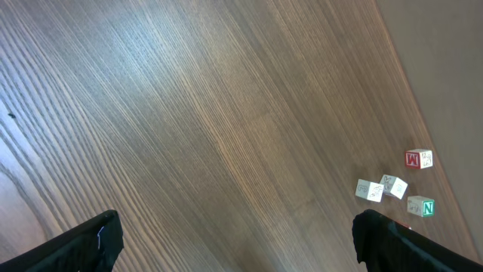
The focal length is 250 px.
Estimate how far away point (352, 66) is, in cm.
43.1
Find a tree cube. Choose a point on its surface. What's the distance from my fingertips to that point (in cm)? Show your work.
Where the fingertips would meet: pixel (240, 223), depth ≈ 9.5 cm
Tree cube: pixel (418, 157), depth ≈ 44.3 cm
Forward = object depth − fingertip depth = 44.3 − 9.5 = 34.8 cm
Right of the fingertips ≈ 32.2 cm
Down from the fingertips ≈ 0.4 cm
Total distance = √(forward² + right² + down²) = √(34.8² + 32.2² + 0.4²) = 47.4 cm
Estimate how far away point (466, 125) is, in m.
0.515
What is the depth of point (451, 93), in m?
0.502
